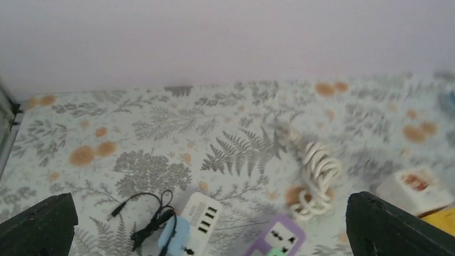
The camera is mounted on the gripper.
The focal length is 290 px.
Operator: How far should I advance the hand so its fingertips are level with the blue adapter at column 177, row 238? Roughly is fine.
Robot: Roughly 173 mm.
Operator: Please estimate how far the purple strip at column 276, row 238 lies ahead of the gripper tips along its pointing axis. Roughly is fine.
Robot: Roughly 206 mm.
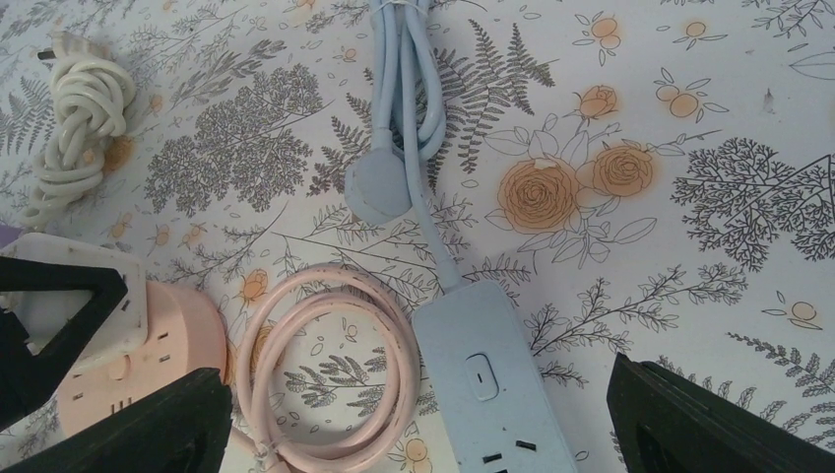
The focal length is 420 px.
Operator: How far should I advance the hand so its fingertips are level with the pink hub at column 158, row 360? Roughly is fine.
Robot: Roughly 104 mm.
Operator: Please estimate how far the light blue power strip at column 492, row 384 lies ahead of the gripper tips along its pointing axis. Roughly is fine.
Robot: Roughly 59 mm.
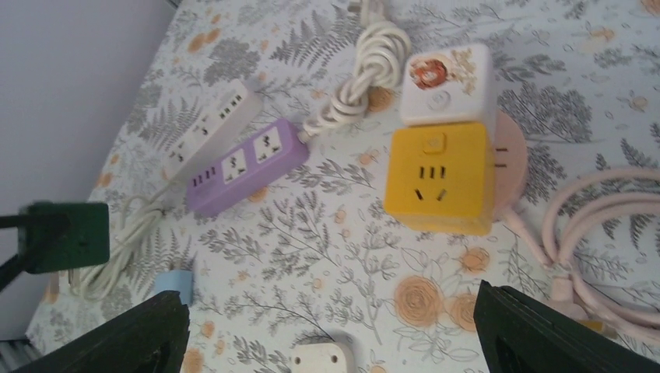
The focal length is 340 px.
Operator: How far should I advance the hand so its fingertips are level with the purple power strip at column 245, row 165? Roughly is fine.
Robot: Roughly 274 mm.
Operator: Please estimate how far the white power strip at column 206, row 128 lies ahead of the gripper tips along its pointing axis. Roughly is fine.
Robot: Roughly 349 mm.
